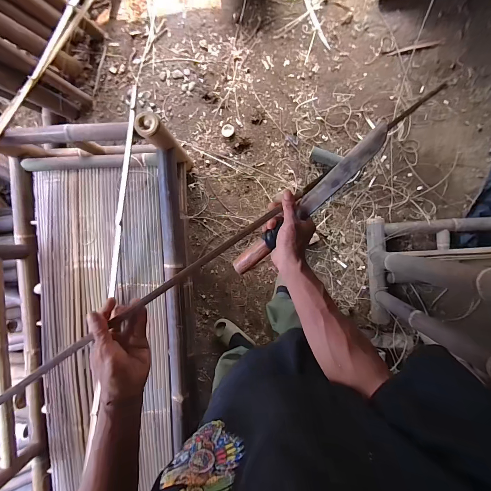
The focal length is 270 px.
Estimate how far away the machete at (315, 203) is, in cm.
47.6
